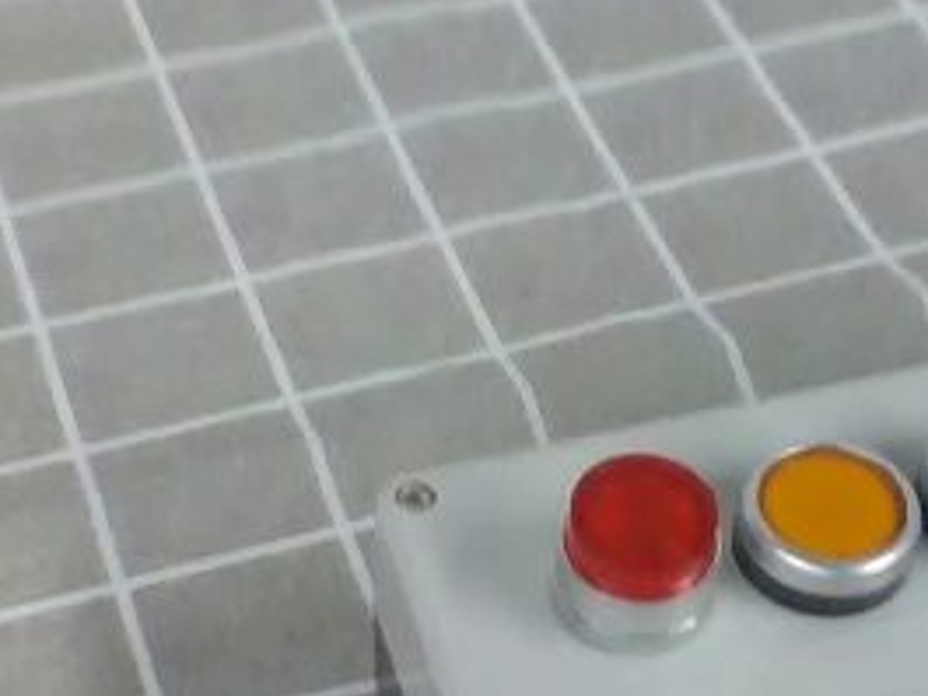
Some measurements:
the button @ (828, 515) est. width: 2.8 cm
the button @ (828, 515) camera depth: 34.9 cm
